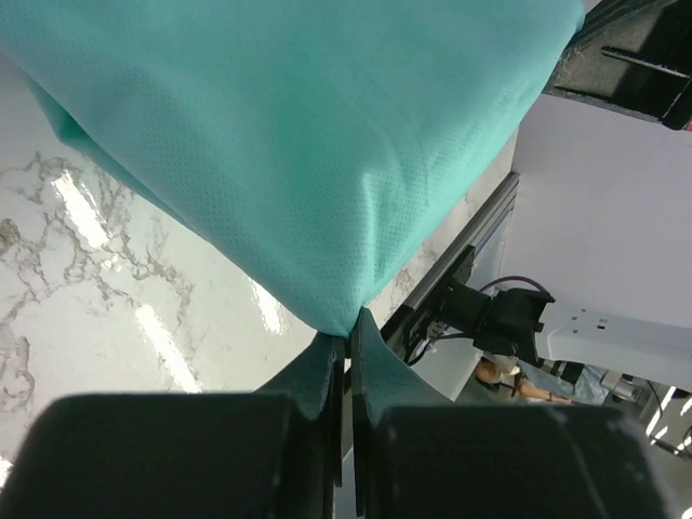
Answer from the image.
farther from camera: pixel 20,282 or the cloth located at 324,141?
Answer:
Pixel 20,282, it's more distant.
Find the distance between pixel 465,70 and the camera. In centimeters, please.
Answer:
Pixel 465,70 sits about 16.2 cm away.
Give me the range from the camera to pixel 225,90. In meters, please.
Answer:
Somewhere near 0.126 m.
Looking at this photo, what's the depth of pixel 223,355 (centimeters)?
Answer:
Roughly 27.2 cm.
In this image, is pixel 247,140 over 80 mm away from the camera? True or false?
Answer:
True
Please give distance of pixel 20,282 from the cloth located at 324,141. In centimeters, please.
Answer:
That's roughly 12.8 cm.
